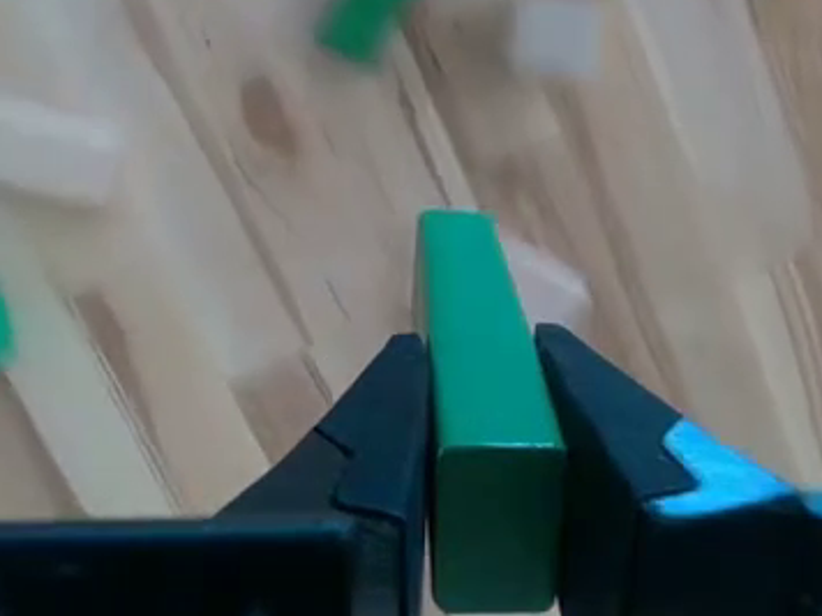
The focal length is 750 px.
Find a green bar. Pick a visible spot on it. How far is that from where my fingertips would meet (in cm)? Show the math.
Where the fingertips would meet: pixel (475, 364), depth ≈ 10.9 cm
Green bar: pixel (483, 393), depth ≈ 8.7 cm
Forward = object depth - fingertip depth = 8.7 - 10.9 = -2.2 cm
Right of the fingertips ≈ -0.1 cm
Down from the fingertips ≈ 0.0 cm
Straight-line distance = √(forward² + right² + down²) = √((-2.2)² + (-0.1)² + 0.0²) = 2.2 cm
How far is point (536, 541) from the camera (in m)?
0.080
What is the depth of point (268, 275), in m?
0.325
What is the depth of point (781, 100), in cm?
31.3
